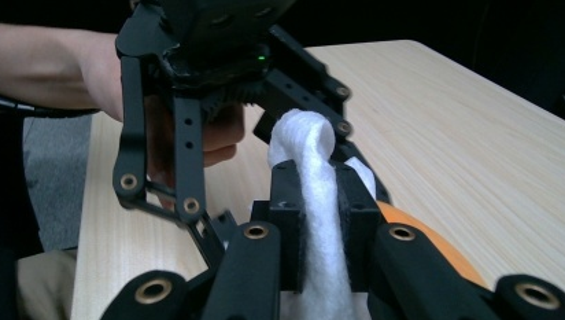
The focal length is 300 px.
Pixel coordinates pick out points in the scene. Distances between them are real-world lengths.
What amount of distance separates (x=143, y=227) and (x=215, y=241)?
0.160 metres

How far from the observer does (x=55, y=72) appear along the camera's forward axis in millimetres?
218

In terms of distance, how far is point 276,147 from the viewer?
0.128 metres

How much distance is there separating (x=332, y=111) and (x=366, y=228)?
89mm

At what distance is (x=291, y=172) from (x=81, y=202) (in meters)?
1.239

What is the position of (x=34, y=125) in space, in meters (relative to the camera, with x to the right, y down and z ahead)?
(-1.175, -0.163, 1.399)

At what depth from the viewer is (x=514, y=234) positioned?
0.262 meters

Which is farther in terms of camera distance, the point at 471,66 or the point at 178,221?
the point at 471,66

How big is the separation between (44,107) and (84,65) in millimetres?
77

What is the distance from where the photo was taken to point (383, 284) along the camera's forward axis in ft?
0.215

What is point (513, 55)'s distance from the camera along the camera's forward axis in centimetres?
134.1

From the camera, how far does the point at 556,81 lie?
1.289m

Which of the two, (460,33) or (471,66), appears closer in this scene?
(460,33)

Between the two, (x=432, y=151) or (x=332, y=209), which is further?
(x=432, y=151)

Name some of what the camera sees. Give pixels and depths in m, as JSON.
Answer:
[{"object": "white wipe", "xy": [313, 176], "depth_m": 0.091}]

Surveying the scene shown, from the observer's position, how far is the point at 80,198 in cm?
109.2

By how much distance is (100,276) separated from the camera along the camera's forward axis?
0.680 ft

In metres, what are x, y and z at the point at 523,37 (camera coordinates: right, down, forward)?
(1.044, -0.529, 1.293)
